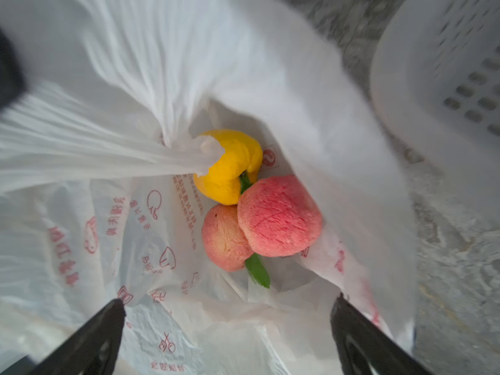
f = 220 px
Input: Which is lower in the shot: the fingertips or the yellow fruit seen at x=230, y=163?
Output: the fingertips
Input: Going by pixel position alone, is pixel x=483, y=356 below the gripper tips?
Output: yes
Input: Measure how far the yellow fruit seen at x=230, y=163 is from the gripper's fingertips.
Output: 4.0 in
